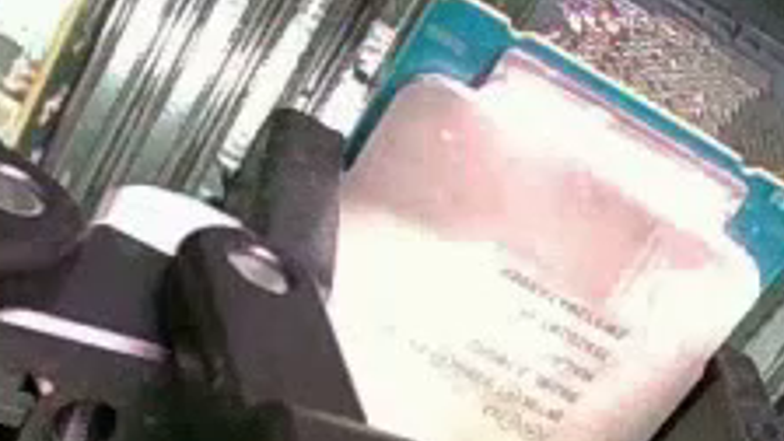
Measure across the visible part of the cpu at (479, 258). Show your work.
True span ≈ 4.3 cm
Endpoints: (342, 176), (687, 383)
Span in the image = √((687 - 342)² + (383 - 176)²) = 402 px
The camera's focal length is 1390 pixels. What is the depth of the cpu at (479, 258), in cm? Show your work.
Depth = focal length · true span / span in the image = 1390 · 4.3 / 402 = 14.9 cm
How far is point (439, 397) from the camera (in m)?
0.15
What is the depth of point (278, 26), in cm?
20.3
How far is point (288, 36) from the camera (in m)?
0.20
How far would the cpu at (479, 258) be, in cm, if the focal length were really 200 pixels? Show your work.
Depth = focal length · true span / span in the image = 200 · 4.3 / 402 = 2.1 cm
